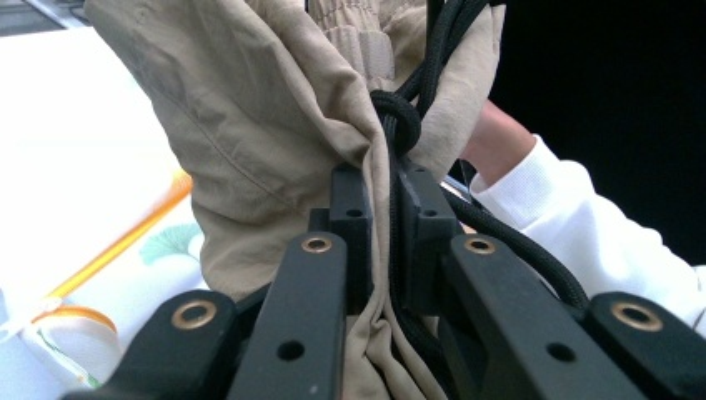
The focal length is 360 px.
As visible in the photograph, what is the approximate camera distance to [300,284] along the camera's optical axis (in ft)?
0.214

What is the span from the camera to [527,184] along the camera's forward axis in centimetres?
29.7

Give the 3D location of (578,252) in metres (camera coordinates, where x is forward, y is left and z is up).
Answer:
(0.305, -0.192, -0.044)

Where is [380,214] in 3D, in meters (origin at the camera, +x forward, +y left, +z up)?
(0.097, -0.007, -0.004)

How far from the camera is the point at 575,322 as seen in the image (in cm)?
5.6

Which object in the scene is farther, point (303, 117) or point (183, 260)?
point (183, 260)

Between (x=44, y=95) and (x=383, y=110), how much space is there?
0.399 m

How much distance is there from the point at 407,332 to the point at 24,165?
1.153 feet

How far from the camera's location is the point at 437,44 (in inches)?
4.70

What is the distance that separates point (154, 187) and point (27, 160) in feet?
0.316

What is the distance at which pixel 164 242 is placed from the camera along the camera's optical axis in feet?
0.959

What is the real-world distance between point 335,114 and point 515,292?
0.070 meters

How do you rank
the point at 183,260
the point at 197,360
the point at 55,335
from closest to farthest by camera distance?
1. the point at 197,360
2. the point at 55,335
3. the point at 183,260

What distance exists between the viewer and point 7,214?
0.859 ft

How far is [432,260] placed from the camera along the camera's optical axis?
86 millimetres

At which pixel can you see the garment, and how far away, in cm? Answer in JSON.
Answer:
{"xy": [252, 125], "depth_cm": 11.9}

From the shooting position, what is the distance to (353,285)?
86 millimetres

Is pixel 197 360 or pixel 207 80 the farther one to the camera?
pixel 207 80
